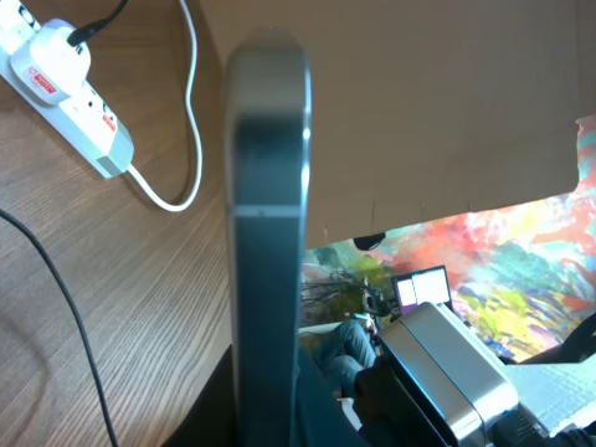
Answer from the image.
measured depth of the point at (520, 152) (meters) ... 0.9
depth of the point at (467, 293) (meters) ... 2.7
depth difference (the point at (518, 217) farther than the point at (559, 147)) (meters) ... 1.6
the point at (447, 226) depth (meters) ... 2.5
